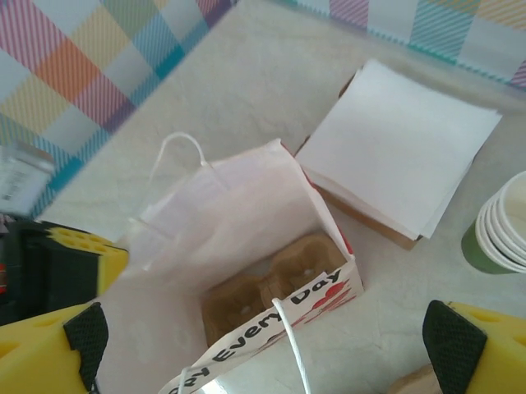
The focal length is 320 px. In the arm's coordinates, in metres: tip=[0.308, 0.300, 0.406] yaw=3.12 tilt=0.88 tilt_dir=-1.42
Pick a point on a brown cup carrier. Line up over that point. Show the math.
Brown cup carrier: at (271, 283)
Going straight down, the gripper lands at: (324, 332)
Error right in the image ≈ -0.065 m
Error up in the image ≈ 0.064 m
Image right, in the arm's axes = (cos(yaw), sin(yaw)) = (cos(3.12), sin(3.12)) = (-1.000, 0.022)
Image up, in the arm's axes = (-sin(yaw), cos(yaw)) = (-0.022, -1.000)
Move = error right * image right + error up * image up = -0.065 * (-1.000, 0.022) + 0.064 * (-0.022, -1.000) = (0.064, -0.065) m
Target = tip + move = (0.308, 0.300) + (0.064, -0.065) = (0.372, 0.235) m
Distance to move = sqrt(0.064^2 + (-0.065)^2) = 0.091 m
Lined up before moving (within 0.02 m)? 0.091 >= 0.02, so no
